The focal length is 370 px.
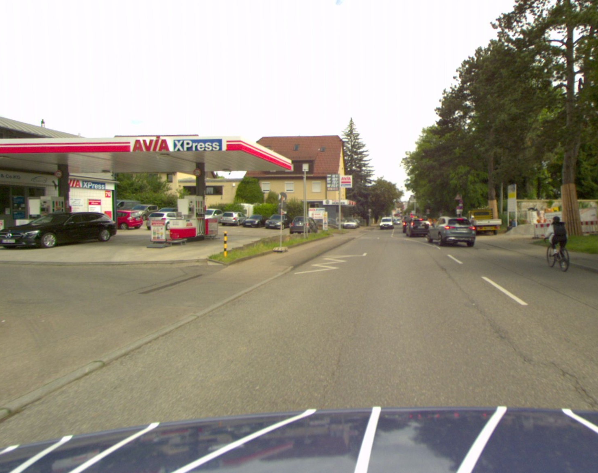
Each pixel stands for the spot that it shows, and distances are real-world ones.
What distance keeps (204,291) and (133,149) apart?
31.4 feet

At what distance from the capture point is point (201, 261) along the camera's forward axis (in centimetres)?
1372

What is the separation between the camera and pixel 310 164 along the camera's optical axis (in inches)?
2045

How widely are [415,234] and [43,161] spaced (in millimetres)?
22907

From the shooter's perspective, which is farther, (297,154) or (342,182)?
(297,154)

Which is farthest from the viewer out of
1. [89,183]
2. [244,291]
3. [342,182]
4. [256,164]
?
[342,182]

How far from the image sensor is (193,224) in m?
19.0

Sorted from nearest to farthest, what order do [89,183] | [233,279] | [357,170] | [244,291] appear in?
[244,291]
[233,279]
[89,183]
[357,170]

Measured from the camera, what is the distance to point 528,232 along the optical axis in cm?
2712

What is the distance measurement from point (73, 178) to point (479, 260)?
83.3 ft

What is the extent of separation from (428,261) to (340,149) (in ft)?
141

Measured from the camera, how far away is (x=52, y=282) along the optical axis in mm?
10844

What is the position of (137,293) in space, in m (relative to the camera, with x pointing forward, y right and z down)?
(9.55, -3.52, 1.28)

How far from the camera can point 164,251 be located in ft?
54.0

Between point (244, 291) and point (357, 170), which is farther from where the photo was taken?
point (357, 170)

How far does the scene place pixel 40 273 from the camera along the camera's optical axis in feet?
40.2

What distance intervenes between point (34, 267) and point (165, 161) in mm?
7449

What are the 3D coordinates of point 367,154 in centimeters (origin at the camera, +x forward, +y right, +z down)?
(6939, 1373, -1573)

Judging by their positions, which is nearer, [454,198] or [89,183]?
[89,183]

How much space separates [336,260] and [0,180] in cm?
1884

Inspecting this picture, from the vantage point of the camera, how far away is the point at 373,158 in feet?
223

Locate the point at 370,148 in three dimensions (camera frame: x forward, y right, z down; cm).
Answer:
(6758, 1392, -1646)

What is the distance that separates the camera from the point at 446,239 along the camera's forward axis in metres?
18.4
